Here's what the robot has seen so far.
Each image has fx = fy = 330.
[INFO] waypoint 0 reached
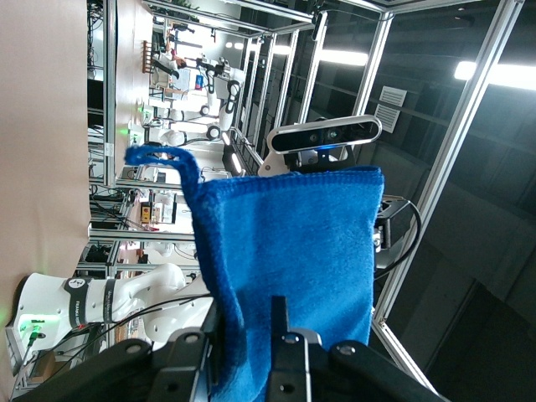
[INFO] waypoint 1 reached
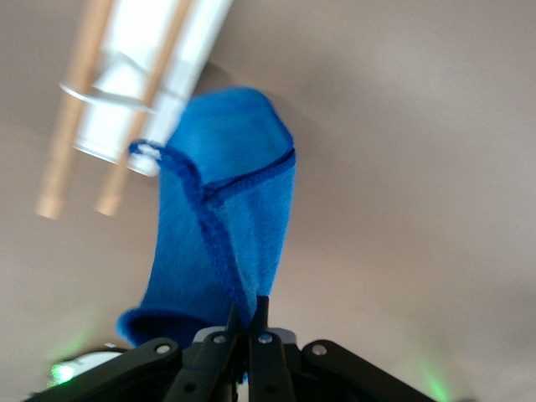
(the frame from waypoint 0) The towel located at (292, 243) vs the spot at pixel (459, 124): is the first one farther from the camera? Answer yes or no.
no
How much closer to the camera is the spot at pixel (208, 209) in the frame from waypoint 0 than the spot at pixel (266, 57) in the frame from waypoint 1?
23.8 cm
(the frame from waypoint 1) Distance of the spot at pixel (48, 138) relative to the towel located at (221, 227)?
33.7 cm
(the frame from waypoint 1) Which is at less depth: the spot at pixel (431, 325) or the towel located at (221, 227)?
the towel located at (221, 227)
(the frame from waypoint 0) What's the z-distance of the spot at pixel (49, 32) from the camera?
85.4 cm
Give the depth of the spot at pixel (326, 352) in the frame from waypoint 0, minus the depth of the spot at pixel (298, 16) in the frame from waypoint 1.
-22.2 cm
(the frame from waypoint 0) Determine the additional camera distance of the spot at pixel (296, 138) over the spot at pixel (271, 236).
12.8 cm
